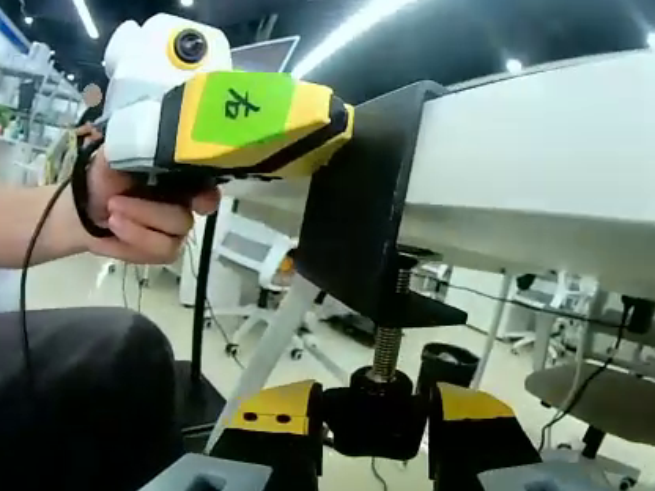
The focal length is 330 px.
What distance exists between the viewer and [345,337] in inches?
84.82

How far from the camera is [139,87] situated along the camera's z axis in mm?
140

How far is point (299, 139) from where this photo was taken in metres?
0.082

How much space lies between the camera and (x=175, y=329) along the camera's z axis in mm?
1654

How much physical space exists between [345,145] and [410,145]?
0.028 m

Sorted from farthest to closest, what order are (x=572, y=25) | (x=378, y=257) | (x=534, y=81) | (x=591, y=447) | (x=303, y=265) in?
(x=572, y=25) > (x=591, y=447) > (x=303, y=265) > (x=378, y=257) > (x=534, y=81)

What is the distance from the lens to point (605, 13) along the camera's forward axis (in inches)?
56.90

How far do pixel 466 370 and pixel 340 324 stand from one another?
4.228 ft

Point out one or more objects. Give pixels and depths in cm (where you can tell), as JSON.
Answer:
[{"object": "black clamp fixture", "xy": [364, 211], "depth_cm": 7.9}, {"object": "dark bin", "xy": [443, 362], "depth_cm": 120.5}, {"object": "white desk", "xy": [619, 153]}, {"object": "black knob", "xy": [372, 425], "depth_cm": 9.2}]

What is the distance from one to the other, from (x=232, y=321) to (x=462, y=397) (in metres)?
2.037

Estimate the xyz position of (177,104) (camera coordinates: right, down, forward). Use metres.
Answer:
(-0.049, -0.042, 0.090)

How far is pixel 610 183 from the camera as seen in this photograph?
0.031 metres

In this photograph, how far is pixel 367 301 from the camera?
7.4cm

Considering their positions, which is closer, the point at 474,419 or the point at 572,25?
the point at 474,419

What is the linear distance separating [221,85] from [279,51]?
834 mm

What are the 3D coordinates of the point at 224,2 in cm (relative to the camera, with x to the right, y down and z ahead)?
(-37.5, -77.0, 83.1)

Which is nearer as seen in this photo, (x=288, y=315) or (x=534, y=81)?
(x=534, y=81)

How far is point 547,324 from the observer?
0.820m
